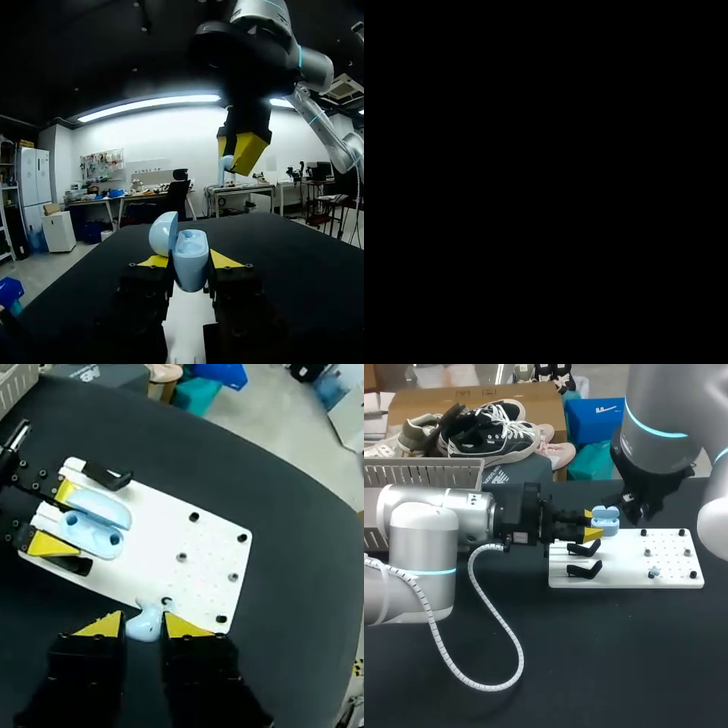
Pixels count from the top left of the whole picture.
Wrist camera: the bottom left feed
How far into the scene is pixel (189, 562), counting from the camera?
31.9 cm.
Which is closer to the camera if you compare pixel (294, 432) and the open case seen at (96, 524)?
The open case seen at (96, 524).
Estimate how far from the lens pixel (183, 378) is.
107.0 cm.
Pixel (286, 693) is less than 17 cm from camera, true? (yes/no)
No.
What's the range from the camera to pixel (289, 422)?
174.1 cm.
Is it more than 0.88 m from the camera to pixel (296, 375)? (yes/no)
Yes.
